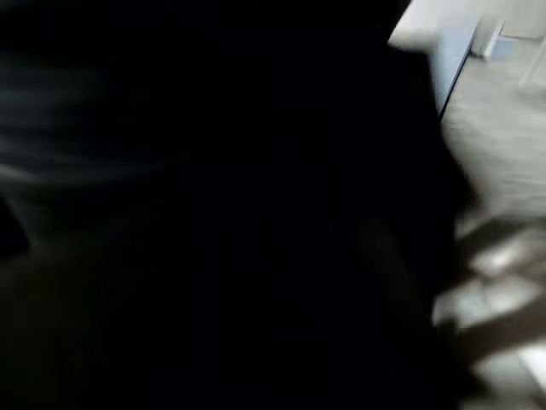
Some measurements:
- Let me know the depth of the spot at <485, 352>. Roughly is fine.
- It's roughly 10 cm from the lens.
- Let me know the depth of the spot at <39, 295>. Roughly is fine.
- It's roughly 7 cm from the lens.
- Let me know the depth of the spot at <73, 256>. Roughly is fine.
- It's roughly 7 cm from the lens.
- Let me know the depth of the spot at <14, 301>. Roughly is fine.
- It's roughly 6 cm from the lens.
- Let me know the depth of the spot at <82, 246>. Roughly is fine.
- It's roughly 7 cm from the lens.
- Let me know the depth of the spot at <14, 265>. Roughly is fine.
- It's roughly 7 cm from the lens.
